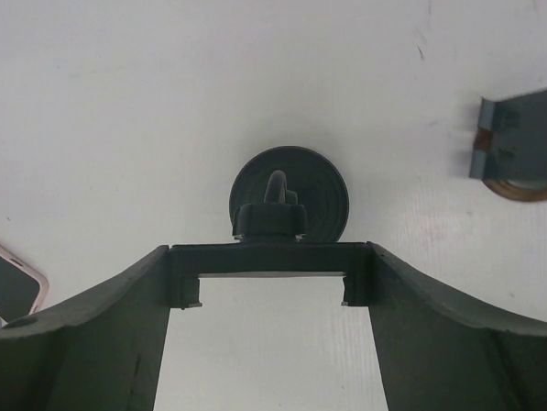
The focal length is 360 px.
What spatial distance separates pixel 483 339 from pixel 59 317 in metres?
0.084

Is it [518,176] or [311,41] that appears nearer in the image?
[518,176]

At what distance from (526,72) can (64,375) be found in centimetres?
40.2

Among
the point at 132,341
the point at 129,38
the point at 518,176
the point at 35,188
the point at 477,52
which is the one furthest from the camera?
the point at 35,188

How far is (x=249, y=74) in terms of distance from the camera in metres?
0.384

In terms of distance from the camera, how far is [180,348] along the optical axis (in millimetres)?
408

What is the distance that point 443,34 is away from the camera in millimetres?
338

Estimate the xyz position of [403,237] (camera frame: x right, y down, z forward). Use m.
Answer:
(0.128, 0.031, 0.349)

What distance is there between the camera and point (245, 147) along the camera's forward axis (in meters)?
0.386

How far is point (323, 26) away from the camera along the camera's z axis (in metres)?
0.364

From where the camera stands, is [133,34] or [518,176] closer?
[518,176]

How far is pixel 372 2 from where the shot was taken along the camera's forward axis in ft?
1.158

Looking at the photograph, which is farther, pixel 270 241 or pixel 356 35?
pixel 356 35

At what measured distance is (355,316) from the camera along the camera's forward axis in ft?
1.185

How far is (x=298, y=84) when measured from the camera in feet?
1.220

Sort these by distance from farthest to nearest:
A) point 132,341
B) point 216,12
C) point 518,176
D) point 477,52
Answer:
point 216,12, point 477,52, point 518,176, point 132,341

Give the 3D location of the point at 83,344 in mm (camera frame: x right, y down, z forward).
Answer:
(-39, 28, 72)

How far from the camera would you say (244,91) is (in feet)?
1.265

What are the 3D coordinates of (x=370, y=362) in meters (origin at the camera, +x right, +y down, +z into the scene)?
(0.098, 0.159, 0.358)

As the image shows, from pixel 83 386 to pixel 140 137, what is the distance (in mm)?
381

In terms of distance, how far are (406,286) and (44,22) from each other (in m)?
0.537

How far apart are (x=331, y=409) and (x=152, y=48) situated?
44.3 cm

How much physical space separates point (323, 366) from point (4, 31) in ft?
1.862
